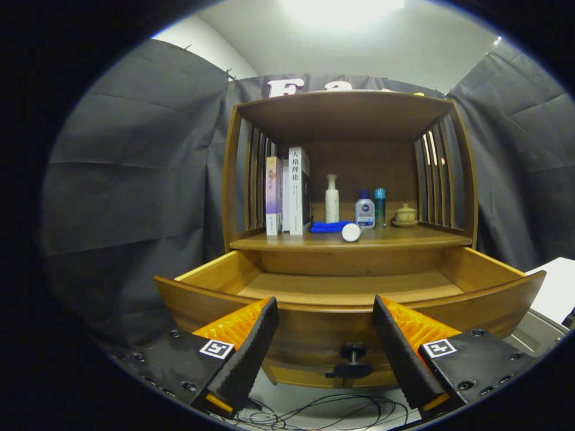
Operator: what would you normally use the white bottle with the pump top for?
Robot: it's normally used for dispensing a liquid, like soap or lotion, by pressing the pump.
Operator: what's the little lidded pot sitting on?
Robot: it's sitting on the wooden shelf, near the right side.
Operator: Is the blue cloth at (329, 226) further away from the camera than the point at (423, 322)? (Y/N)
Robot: Y
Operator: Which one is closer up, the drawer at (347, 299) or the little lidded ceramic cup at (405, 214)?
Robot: The drawer
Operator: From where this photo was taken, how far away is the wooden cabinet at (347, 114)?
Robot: 17.7 inches
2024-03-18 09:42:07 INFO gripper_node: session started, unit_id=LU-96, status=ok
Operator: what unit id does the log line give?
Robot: the unit id is LU-96.
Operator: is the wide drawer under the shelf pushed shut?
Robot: no, it's pulled open.
